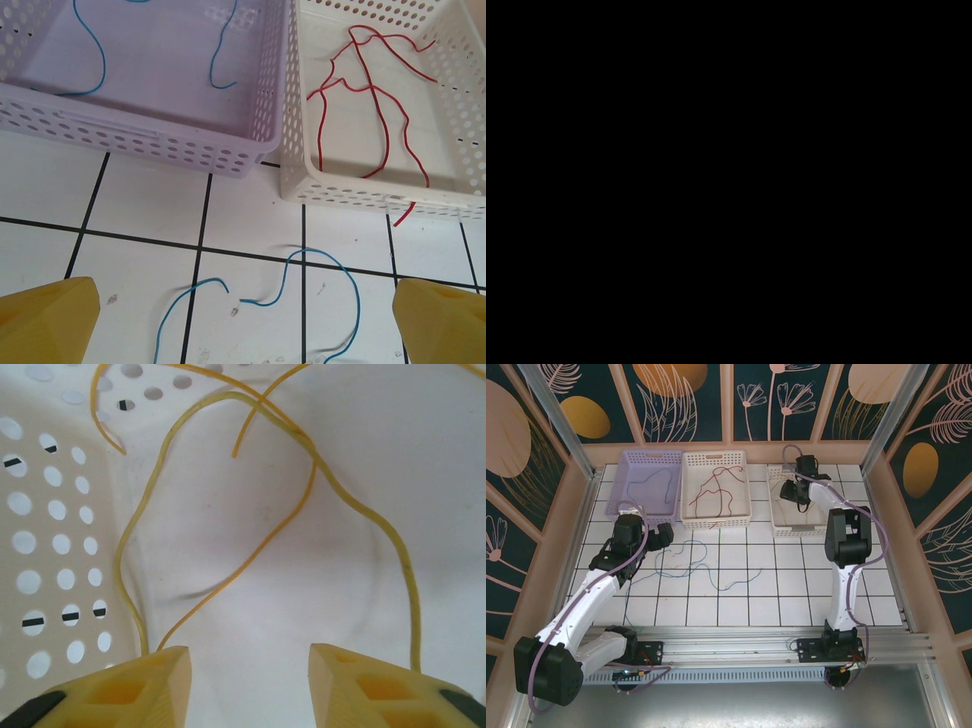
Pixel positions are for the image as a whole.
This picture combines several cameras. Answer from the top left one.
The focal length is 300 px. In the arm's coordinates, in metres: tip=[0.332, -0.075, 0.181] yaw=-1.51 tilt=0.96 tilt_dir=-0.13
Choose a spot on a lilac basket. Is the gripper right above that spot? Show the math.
Lilac basket: at (228, 159)
Spot straight below the gripper: (189, 318)
Error right in the picture ≈ 0.020 m
Error up in the picture ≈ 0.126 m
Picture right, in the arm's axes = (cos(yaw), sin(yaw)) = (cos(-1.51), sin(-1.51)) = (0.061, -0.998)
Picture up, in the arm's axes = (-sin(yaw), cos(yaw)) = (0.998, 0.061)
Move = error right · picture right + error up · picture up = 0.020 · (0.061, -0.998) + 0.126 · (0.998, 0.061) = (0.127, -0.012) m
Goal = tip + move = (0.332, -0.075) + (0.127, -0.012) = (0.459, -0.087) m
Distance to move = √(0.127² + (-0.012)²) = 0.128 m
Lined up (within 0.02 m)? 0.128 ≥ 0.02, so no
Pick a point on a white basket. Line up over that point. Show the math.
White basket: at (341, 199)
Spot straight below the gripper: (189, 318)
Error right in the picture ≈ 0.133 m
Error up in the picture ≈ 0.105 m
Picture right, in the arm's axes = (cos(yaw), sin(yaw)) = (cos(-1.51), sin(-1.51)) = (0.061, -0.998)
Picture up, in the arm's axes = (-sin(yaw), cos(yaw)) = (0.998, 0.061)
Move = error right · picture right + error up · picture up = 0.133 · (0.061, -0.998) + 0.105 · (0.998, 0.061) = (0.113, -0.126) m
Goal = tip + move = (0.332, -0.075) + (0.113, -0.126) = (0.445, -0.201) m
Distance to move = √(0.113² + (-0.126)²) = 0.169 m
Already lined up (within 0.02 m)? 0.169 ≥ 0.02, so no
